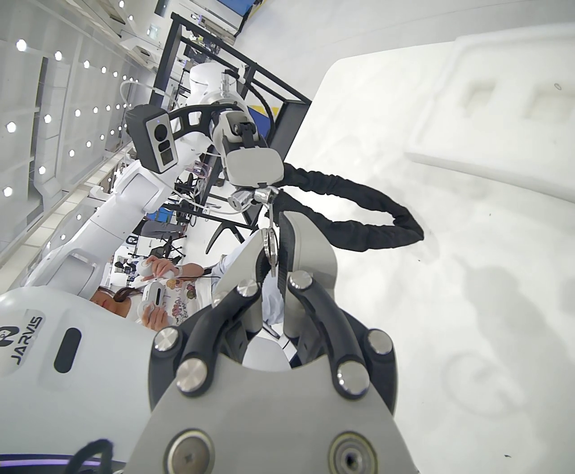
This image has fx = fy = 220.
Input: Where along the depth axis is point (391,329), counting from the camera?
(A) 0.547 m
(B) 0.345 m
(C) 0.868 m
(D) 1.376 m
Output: B
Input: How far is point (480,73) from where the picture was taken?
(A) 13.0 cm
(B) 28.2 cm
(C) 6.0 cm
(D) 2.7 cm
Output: B
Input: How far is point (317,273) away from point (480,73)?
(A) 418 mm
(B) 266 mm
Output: A
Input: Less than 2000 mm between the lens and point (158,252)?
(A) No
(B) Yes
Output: A
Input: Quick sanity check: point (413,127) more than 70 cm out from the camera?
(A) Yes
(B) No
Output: B
